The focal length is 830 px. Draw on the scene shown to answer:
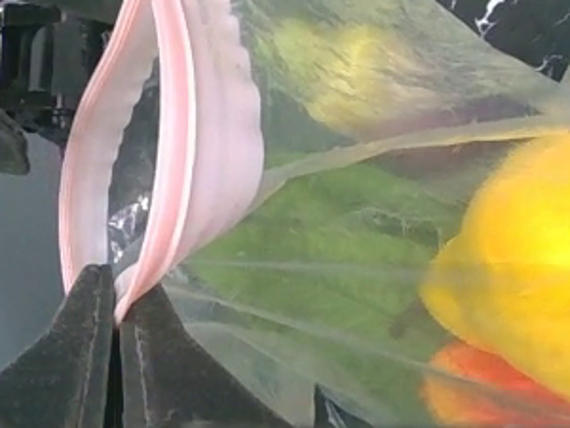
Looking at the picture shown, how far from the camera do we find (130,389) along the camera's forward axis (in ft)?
0.294

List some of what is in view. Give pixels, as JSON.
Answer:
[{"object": "pink zipper", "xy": [173, 86]}]

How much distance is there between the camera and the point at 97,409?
0.084 m

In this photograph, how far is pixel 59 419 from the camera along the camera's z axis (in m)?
0.078

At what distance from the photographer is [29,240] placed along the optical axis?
66.8 centimetres

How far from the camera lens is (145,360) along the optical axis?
0.097 meters
